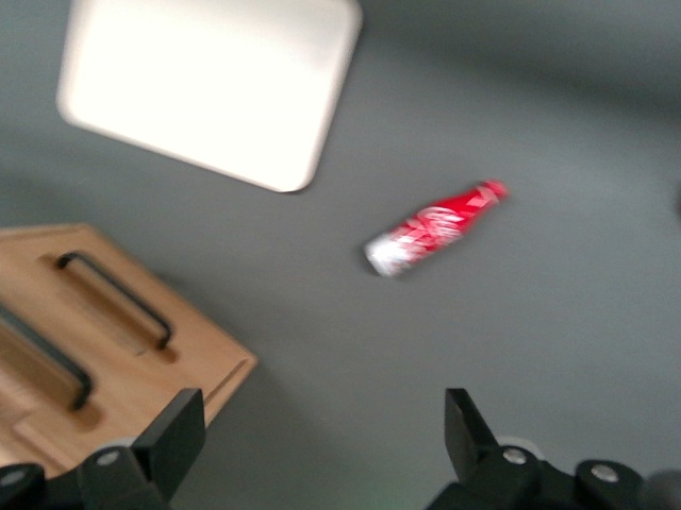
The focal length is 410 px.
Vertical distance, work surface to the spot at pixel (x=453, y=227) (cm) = 5
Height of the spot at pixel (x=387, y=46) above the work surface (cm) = 0
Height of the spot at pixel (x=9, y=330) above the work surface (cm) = 26
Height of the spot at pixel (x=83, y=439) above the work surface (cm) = 29
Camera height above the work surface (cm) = 59
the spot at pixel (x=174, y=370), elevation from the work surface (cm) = 15
